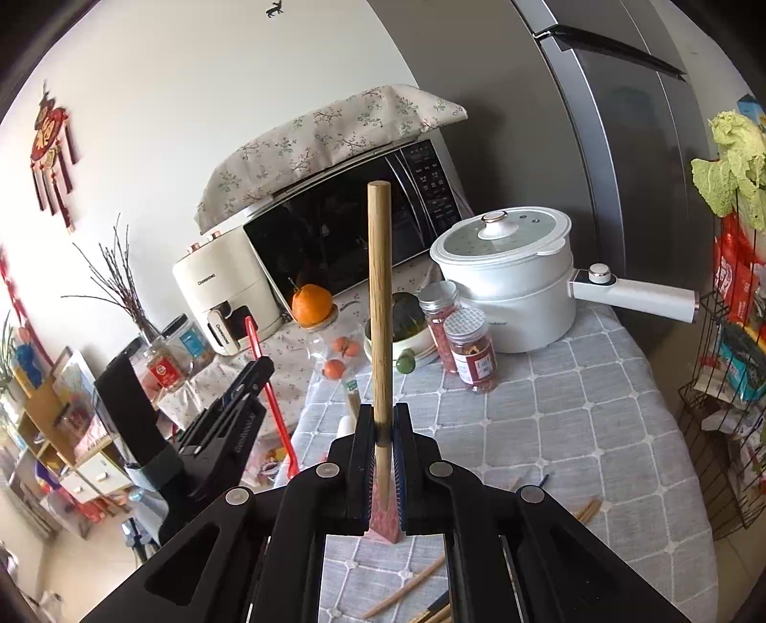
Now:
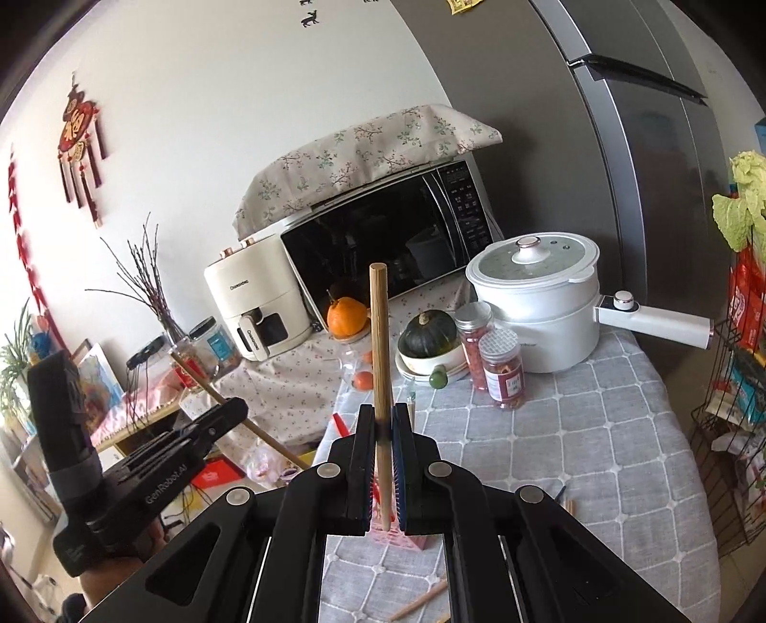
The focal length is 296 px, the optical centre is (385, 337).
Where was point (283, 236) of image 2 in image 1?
[245, 227]
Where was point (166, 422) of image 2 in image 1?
[147, 423]
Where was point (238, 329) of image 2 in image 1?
[208, 325]
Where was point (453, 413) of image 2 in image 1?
[423, 399]
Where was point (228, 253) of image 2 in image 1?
[195, 248]
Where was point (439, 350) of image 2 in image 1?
[406, 334]
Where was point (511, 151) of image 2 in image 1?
[479, 129]
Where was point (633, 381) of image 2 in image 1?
[614, 359]
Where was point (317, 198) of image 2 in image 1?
[277, 186]
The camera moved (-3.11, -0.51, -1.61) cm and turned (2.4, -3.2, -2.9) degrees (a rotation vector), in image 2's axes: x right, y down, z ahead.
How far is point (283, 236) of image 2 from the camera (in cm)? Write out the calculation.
Same point in image 1: (245, 227)
Lens distortion: too large to triangulate
Estimated depth ≈ 56.4 cm
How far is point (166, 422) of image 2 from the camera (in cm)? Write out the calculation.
Same point in image 1: (147, 423)
Lens distortion: too large to triangulate
Estimated depth ≈ 83.1 cm
